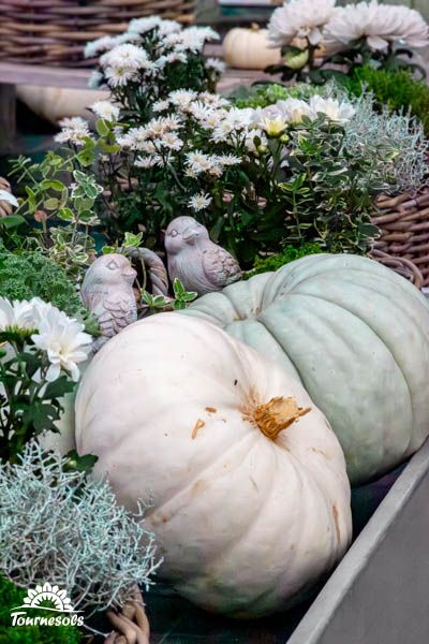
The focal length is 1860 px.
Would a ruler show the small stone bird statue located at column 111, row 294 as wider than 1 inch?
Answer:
Yes
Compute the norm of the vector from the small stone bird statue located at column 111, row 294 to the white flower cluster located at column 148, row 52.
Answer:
~65.0 centimetres
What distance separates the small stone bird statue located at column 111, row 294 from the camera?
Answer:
~206.2 centimetres
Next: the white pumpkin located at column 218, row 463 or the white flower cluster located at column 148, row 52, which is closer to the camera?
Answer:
The white pumpkin
